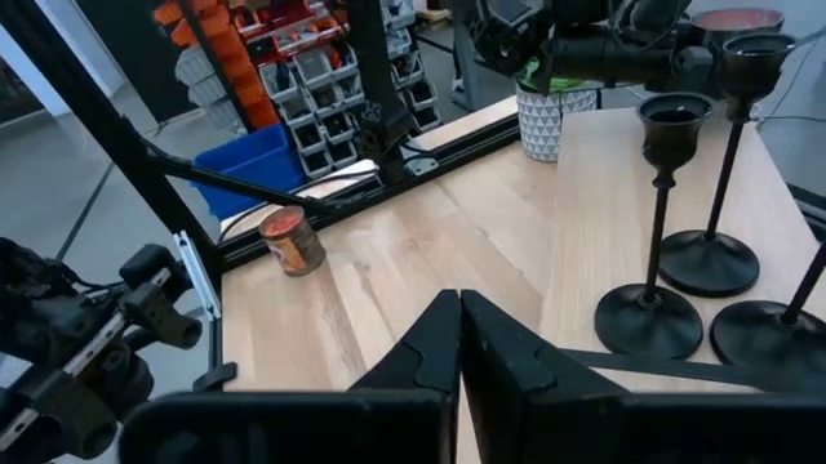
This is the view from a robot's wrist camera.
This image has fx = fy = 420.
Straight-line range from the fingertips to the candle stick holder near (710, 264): 28.9 cm.
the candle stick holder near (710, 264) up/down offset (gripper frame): 7.4 cm down.
